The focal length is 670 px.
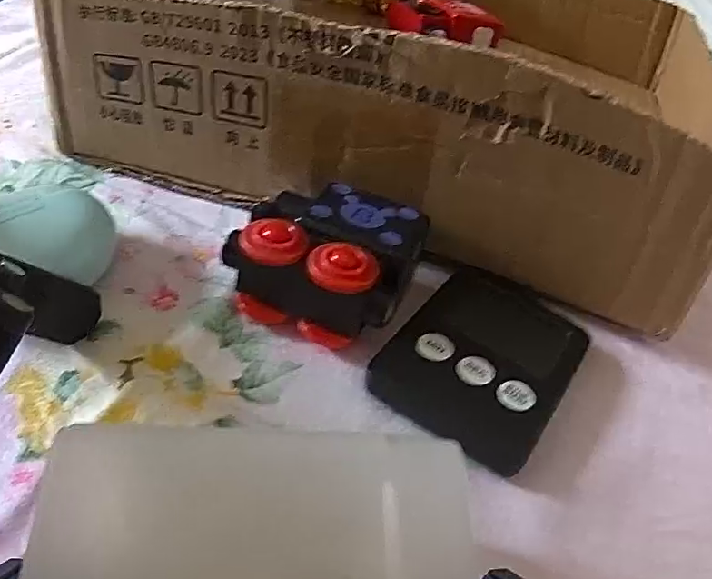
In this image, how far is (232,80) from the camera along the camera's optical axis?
0.22 m

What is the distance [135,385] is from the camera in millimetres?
184

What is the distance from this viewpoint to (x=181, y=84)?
225 mm

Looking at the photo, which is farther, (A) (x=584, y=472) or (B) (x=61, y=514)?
(A) (x=584, y=472)

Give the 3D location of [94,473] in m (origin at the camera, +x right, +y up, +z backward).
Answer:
(-0.044, -0.031, -0.107)

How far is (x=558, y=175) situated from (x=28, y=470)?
174 millimetres

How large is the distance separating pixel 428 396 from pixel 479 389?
1.6 centimetres

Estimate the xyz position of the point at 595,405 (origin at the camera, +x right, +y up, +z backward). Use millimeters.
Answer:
(77, -34, -206)

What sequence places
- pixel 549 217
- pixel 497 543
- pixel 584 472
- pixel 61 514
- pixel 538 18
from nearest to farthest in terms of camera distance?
pixel 61 514
pixel 497 543
pixel 584 472
pixel 549 217
pixel 538 18

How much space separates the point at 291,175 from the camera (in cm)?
23.5

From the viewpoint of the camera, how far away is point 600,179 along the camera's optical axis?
0.20 m

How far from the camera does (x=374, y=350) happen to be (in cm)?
20.9

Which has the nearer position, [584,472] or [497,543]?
[497,543]

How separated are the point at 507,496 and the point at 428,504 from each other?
0.08 m

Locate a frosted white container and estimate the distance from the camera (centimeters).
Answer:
(246, 573), 9.4 centimeters

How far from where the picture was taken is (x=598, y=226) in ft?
0.68

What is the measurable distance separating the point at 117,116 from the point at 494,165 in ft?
0.46

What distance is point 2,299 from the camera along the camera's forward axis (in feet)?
0.41
